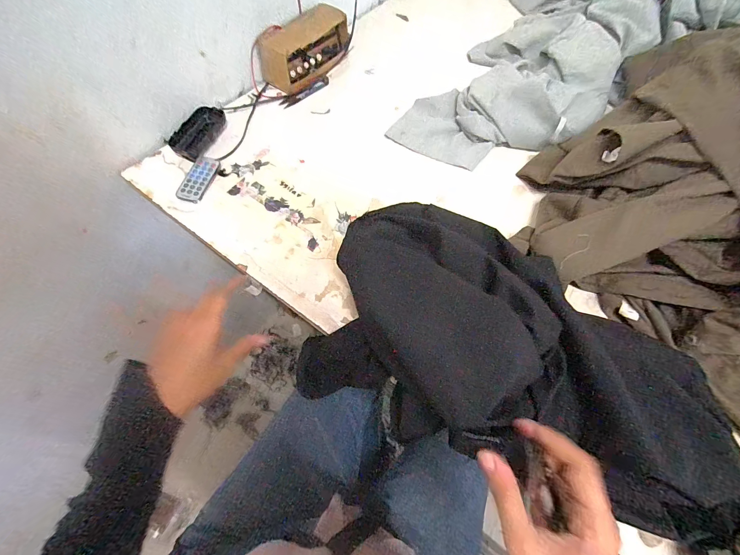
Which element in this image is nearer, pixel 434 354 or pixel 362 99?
pixel 434 354

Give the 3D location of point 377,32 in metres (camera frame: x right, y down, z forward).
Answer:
(0.016, -0.533, 0.686)

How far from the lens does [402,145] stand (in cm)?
54.8

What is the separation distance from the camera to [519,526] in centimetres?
21.7

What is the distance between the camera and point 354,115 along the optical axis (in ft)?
1.901

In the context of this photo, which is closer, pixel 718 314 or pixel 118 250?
pixel 718 314

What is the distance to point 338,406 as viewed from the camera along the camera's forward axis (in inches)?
20.34

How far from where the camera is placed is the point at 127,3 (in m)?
0.406

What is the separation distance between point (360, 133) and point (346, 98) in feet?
0.319

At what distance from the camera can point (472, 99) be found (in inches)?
20.94

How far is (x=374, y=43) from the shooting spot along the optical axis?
0.666m

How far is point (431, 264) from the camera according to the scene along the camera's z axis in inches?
14.68

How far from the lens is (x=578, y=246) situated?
397 millimetres

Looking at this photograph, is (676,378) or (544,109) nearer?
(676,378)

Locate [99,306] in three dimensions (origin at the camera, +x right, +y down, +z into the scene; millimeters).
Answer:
(-514, 54, 602)

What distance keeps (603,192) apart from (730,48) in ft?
0.771

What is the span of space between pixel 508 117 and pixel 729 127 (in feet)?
0.857

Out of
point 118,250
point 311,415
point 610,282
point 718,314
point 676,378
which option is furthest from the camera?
point 118,250

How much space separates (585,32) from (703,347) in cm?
58.6

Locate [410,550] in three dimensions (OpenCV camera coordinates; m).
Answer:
(0.052, 0.347, 0.402)

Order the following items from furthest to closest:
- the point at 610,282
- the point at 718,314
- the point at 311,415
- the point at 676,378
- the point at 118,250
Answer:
the point at 118,250 → the point at 311,415 → the point at 610,282 → the point at 718,314 → the point at 676,378

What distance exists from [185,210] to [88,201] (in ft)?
0.549

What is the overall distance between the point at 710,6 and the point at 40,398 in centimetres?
134.5
